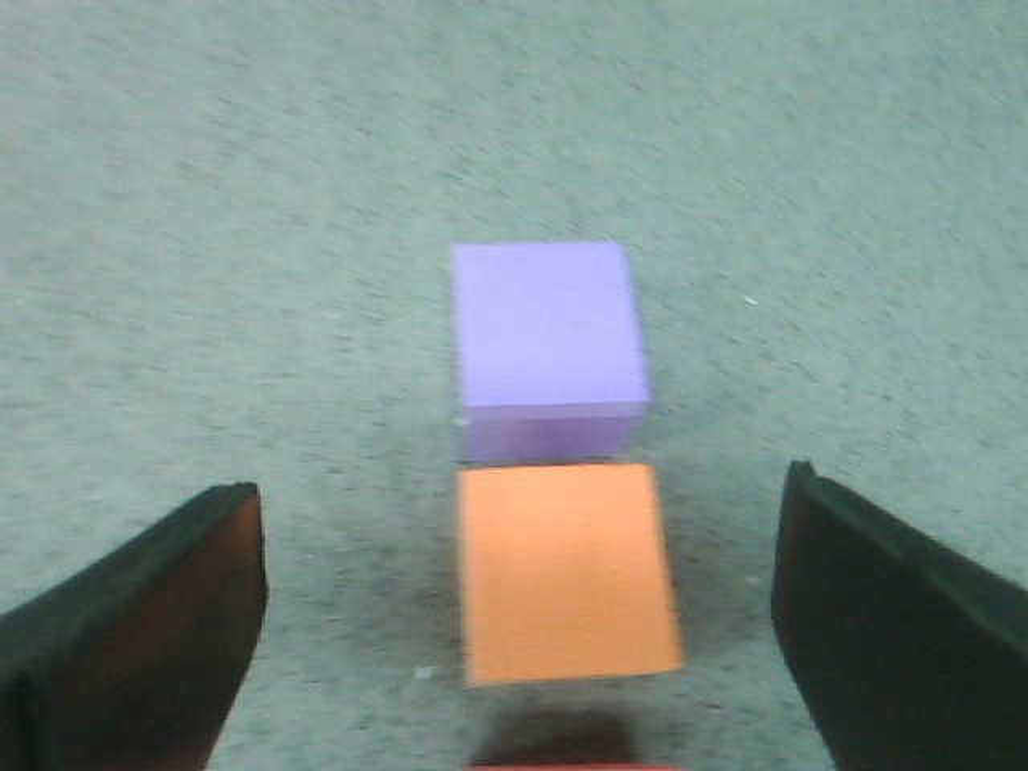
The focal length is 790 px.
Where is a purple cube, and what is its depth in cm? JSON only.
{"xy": [554, 384], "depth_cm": 25.6}
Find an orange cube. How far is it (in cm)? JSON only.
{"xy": [566, 579], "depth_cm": 22.8}
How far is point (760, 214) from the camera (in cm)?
36.3
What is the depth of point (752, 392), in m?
0.32
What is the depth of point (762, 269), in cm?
35.0
